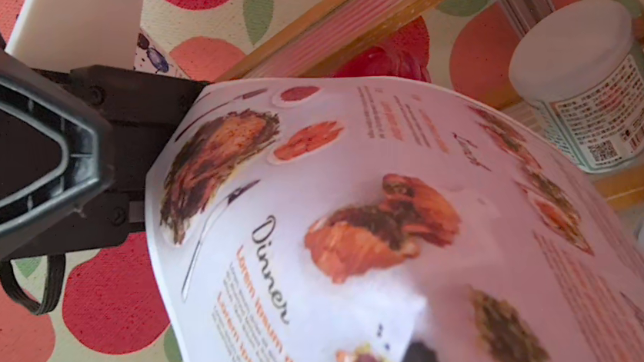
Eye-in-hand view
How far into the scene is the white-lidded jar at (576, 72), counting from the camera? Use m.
About 0.275 metres

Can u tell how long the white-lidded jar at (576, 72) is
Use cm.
About 9.1 centimetres

